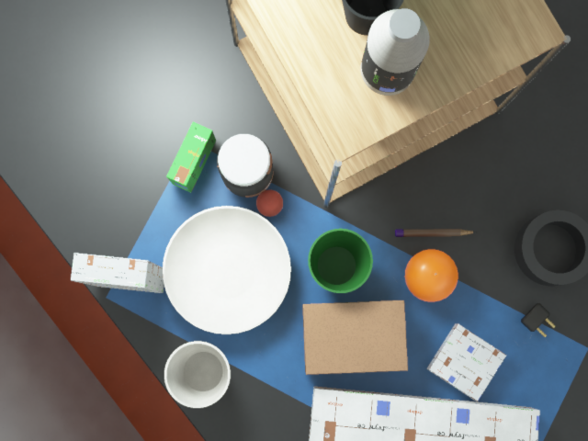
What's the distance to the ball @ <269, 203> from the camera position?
1.43m

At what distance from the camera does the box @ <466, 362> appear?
1.41m

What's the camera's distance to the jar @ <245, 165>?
1.36m

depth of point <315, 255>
1.40m

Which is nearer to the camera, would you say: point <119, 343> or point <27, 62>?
point <27, 62>

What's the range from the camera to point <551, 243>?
1.46m

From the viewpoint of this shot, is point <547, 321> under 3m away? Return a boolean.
true

